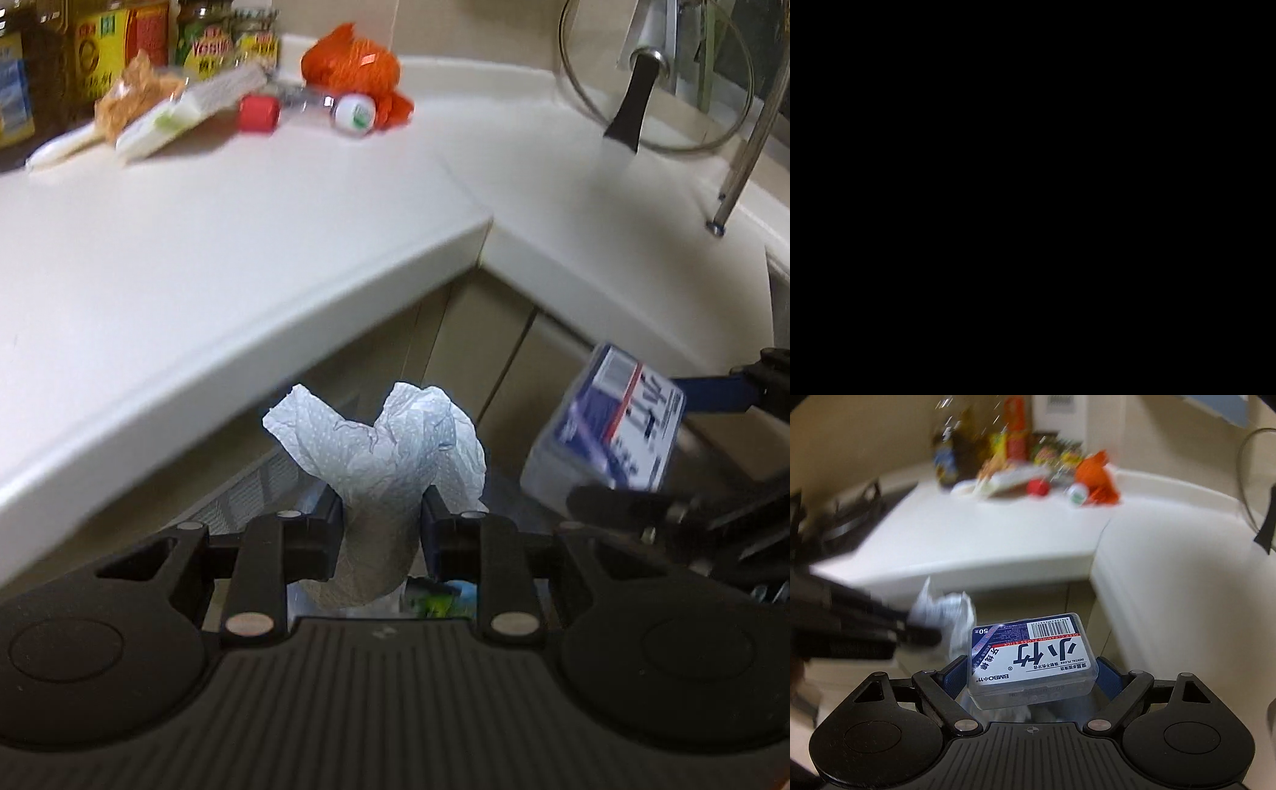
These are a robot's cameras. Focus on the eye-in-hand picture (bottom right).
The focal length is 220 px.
Depth to the dental floss box at 1031,659, please. Measure in cm. Answer: approximately 12.6 cm
Depth to the point at 1018,446, please. Measure in cm. Answer: approximately 46.7 cm
Depth to the point at 1113,457, please. Measure in cm. Answer: approximately 38.4 cm
